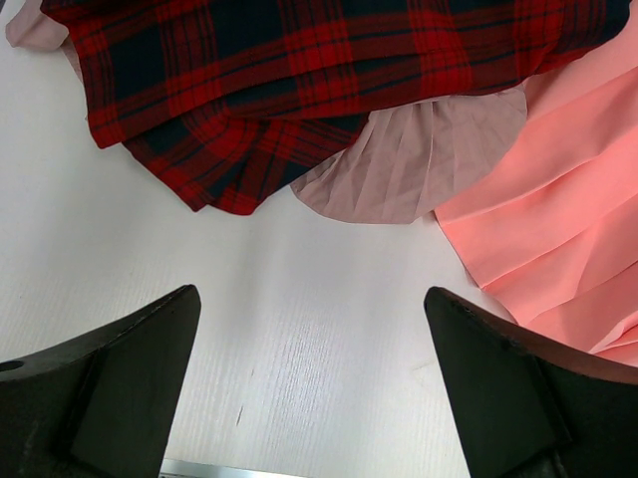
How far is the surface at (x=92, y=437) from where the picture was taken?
3.1in
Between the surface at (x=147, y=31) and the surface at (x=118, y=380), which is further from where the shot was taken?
The surface at (x=147, y=31)
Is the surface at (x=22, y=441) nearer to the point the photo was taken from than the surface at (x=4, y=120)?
Yes
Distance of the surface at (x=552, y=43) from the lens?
10.4in
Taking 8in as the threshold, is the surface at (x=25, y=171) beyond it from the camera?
Yes
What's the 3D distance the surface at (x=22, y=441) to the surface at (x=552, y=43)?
13.3in
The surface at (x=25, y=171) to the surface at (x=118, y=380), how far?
12.4in
